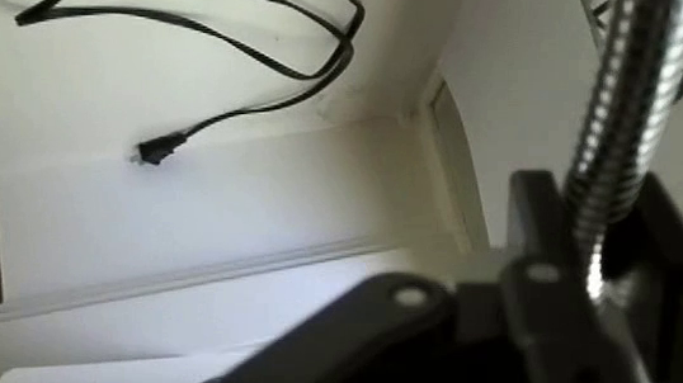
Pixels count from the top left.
Say the depth of the surface at column 446, row 180. Use centimeters.
It's roughly 88.3 cm from the lens.
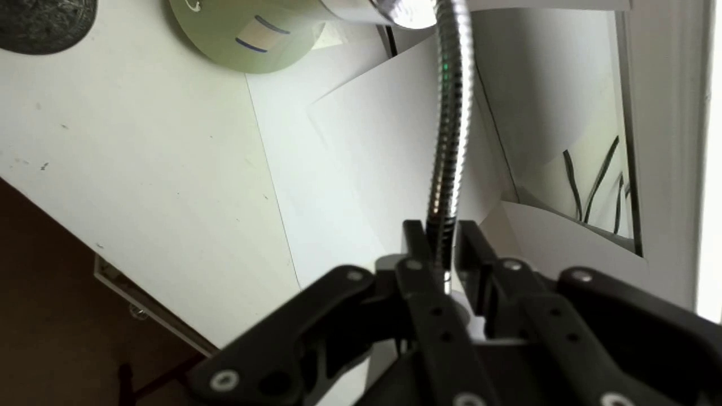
Say the depth of the white sheet at column 316, row 198. Use centimeters.
It's roughly 48.7 cm from the lens.
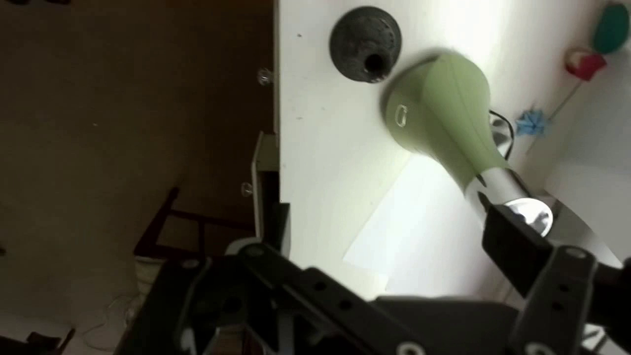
Say the depth of the drawer at column 263, row 160. Use centimeters.
It's roughly 72.6 cm from the lens.
